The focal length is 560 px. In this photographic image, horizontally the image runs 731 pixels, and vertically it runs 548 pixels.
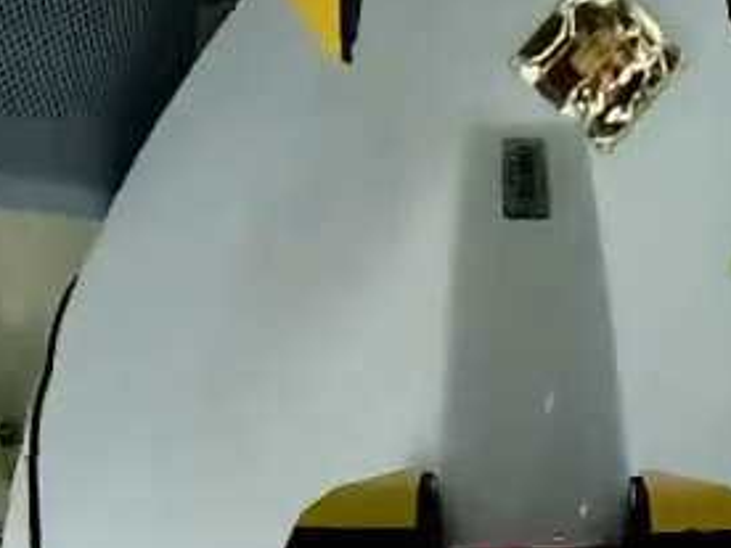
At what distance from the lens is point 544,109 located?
0.232 meters

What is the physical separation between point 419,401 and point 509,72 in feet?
0.536

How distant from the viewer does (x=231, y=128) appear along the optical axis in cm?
24.9

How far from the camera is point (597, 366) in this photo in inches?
4.34

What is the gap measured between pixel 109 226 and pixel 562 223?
0.228m

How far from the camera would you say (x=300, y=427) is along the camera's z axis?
0.940ft

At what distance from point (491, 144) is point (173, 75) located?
0.588 feet

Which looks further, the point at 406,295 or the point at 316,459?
the point at 316,459

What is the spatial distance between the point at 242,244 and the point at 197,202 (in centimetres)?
3.0

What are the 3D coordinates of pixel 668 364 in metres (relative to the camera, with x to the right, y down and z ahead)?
(0.156, 0.050, 0.260)

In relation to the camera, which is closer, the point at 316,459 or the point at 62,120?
the point at 62,120

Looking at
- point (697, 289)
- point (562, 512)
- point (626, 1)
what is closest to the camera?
point (562, 512)

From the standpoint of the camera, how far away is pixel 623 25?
0.709ft

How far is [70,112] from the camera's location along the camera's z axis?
0.228 m

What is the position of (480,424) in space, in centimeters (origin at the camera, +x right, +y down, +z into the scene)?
(2.2, 3.0, 10.7)

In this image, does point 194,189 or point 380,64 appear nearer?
point 380,64

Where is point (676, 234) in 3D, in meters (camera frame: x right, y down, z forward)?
(0.150, -0.018, 0.241)

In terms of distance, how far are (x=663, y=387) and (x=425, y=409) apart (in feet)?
0.419

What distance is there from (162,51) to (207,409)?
181 mm

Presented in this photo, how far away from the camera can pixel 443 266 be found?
256mm

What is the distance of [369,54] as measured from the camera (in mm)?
234

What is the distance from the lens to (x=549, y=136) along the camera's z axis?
151 mm

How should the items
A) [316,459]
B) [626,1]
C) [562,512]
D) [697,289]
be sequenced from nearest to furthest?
1. [562,512]
2. [626,1]
3. [697,289]
4. [316,459]
